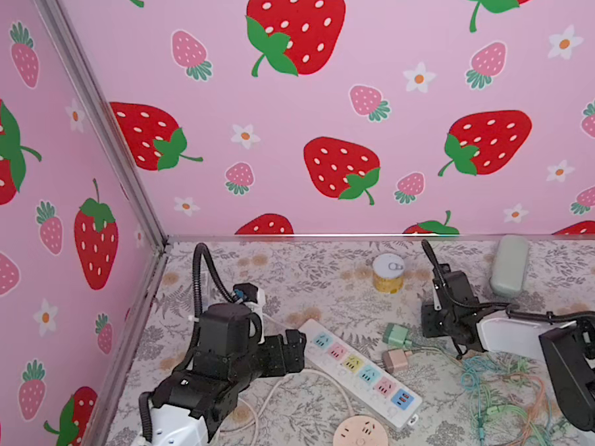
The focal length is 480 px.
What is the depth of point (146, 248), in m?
1.243
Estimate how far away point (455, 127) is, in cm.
104.0
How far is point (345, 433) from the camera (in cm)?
88.8
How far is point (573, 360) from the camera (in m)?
0.582
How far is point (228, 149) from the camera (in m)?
1.077
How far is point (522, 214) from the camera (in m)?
1.228
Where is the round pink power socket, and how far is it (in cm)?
(361, 444), 87.3 cm
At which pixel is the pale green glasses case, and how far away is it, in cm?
(510, 260), 116.2 cm
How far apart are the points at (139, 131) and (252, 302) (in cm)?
56.8
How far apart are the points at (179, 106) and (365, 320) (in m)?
0.604
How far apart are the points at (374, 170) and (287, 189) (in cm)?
21.7
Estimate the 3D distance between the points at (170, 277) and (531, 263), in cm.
88.5
